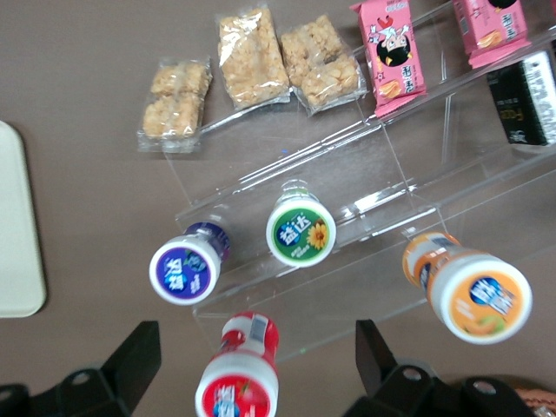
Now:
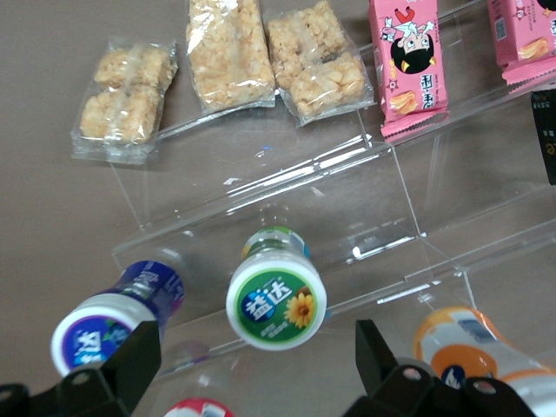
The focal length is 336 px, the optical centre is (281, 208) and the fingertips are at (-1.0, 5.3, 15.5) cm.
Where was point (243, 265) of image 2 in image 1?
[276, 207]
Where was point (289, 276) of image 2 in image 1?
[308, 211]
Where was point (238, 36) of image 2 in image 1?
[258, 48]
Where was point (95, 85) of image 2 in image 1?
[152, 95]
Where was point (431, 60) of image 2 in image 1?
[408, 54]
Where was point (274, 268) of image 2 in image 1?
[297, 207]
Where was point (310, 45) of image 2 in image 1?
[314, 51]
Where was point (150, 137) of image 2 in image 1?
[195, 132]
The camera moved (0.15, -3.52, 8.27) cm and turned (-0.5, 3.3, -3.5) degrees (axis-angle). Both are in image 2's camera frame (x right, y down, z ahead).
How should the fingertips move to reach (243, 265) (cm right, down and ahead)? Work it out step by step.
Same point in image 1: (276, 207)
Lens distortion: small
Corrected for the turn = (276, 207) rotated by (0.5, -3.3, 3.5) degrees = (257, 203)
Shift in y = 203 − 265 = -62 px
Pixels from centre = 203 − 208 = -5 px
Depth = (focal length × move down − pixels from centre × move ahead) / shift = (336 × (-3.52) − (-5) × 8.27) / (-62) = (-1182.72 − (-41.35)) / (-62) = -1141.37 / (-62) = 18.4 cm
Right of the camera = (x − centre x) × depth / focal length = (243 − 281) × 18.4 / 336 = -2.1 cm
Down from the camera = (y − centre y) × depth / focal length = (265 − 208) × 18.4 / 336 = 3.1 cm
From the fingertips = (right, down, depth) − fingertips = (-2.1, 3.1, 18.4) − (-1.0, 5.3, 15.5) = (-1.1, -2.2, 2.9) cm
Would closing now pinch that exact spot? no
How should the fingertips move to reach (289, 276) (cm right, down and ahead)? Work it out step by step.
Same point in image 1: (308, 211)
Lens distortion: small
Corrected for the turn = (308, 211) rotated by (0.5, -3.3, 3.5) degrees = (288, 209)
Shift in y = 209 − 276 = -67 px
Pixels from centre = 209 − 208 = 1 px
Depth = (focal length × move down − pixels from centre × move ahead) / shift = (336 × (-3.52) − 1 × 8.27) / (-67) = (-1182.72 − 8.27) / (-67) = -1190.99 / (-67) = 17.8 cm
Right of the camera = (x − centre x) × depth / focal length = (289 − 281) × 17.8 / 336 = 0.4 cm
Down from the camera = (y − centre y) × depth / focal length = (276 − 208) × 17.8 / 336 = 3.6 cm
From the fingertips = (right, down, depth) − fingertips = (0.4, 3.6, 17.8) − (-1.0, 5.3, 15.5) = (1.4, -1.7, 2.3) cm
Would closing now pinch that exact spot? no
